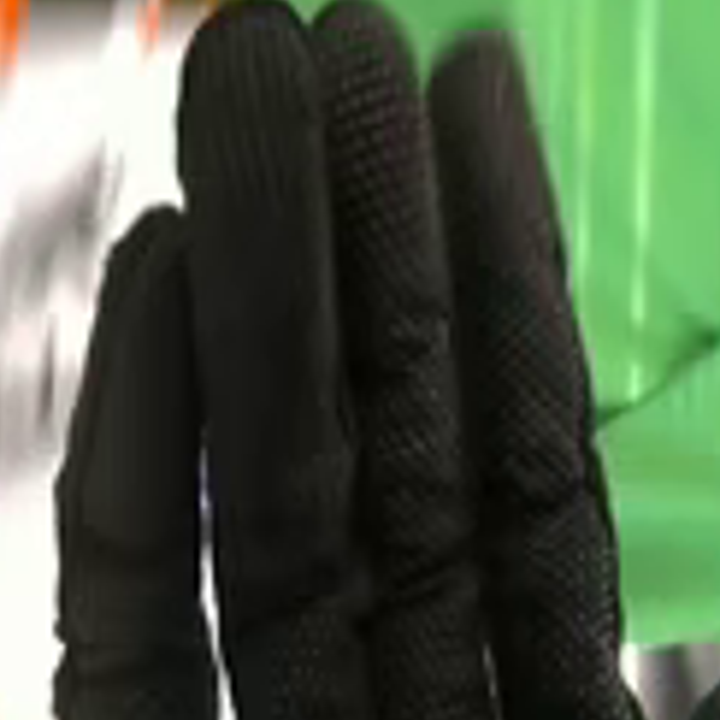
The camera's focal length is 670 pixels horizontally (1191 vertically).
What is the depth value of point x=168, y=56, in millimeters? approximately 365 mm
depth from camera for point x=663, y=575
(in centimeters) approximately 139.9 cm
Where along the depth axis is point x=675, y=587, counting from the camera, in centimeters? approximately 140.2 cm
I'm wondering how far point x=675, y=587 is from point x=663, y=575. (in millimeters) approximately 32 mm
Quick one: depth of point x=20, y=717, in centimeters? approximately 23.4 cm
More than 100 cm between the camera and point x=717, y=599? yes
